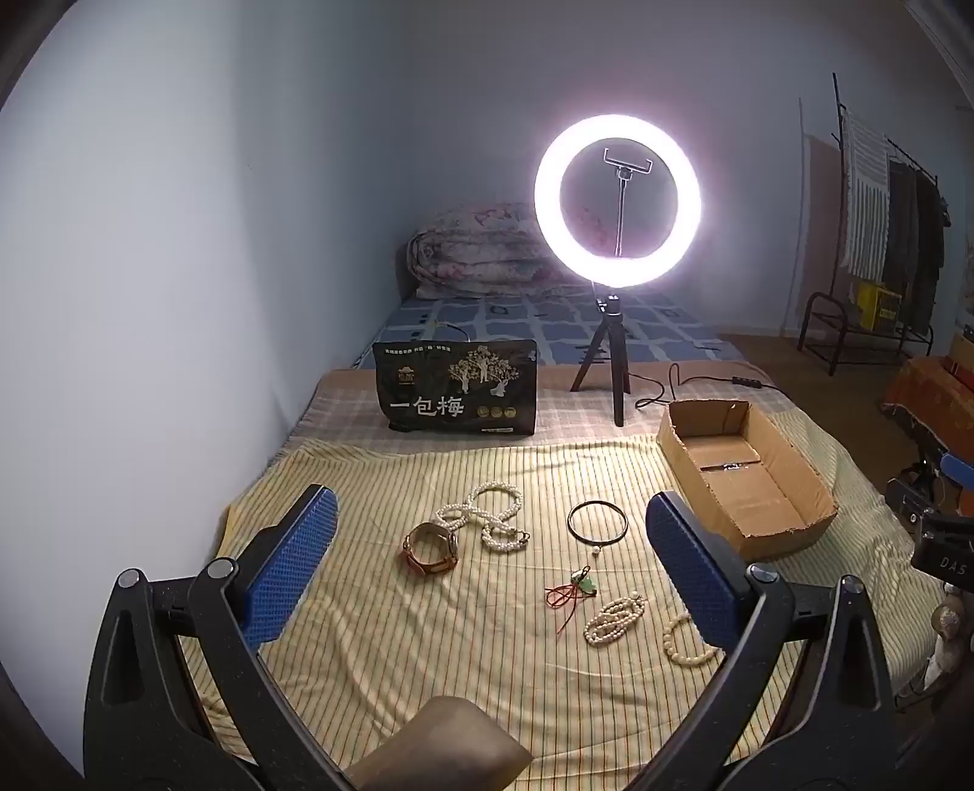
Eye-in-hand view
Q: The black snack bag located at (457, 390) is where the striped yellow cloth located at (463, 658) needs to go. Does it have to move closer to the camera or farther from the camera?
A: farther
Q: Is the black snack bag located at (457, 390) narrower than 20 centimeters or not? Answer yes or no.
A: yes
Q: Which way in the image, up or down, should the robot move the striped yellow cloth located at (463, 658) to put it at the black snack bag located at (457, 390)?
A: up
